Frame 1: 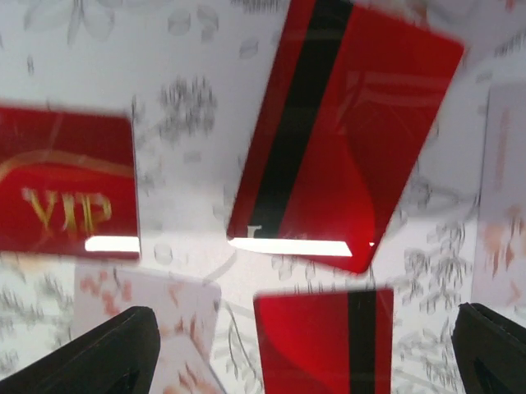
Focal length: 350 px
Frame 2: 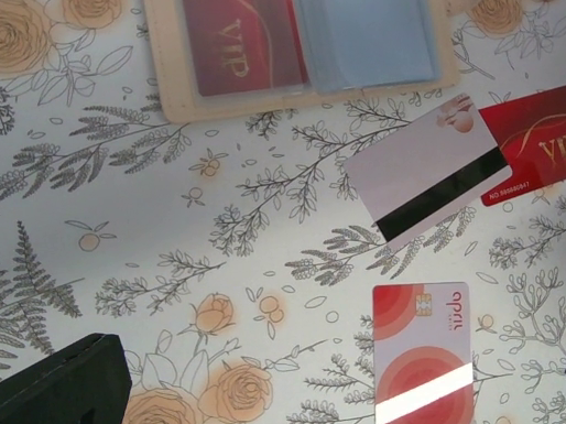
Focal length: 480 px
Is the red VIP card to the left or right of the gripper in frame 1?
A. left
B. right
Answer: A
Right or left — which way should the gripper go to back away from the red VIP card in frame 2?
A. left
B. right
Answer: A
